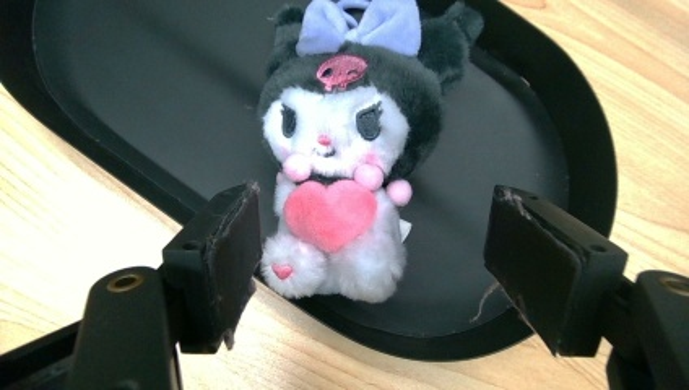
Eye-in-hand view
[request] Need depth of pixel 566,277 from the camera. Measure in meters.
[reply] roughly 0.070 m
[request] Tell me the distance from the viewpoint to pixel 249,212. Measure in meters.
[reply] roughly 0.091 m
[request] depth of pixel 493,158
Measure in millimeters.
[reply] roughly 175 mm
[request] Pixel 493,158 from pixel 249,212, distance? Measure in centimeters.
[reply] roughly 13.1 cm
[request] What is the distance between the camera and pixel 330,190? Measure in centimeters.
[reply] roughly 12.1 cm
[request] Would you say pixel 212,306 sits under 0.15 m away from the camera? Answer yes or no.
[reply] yes
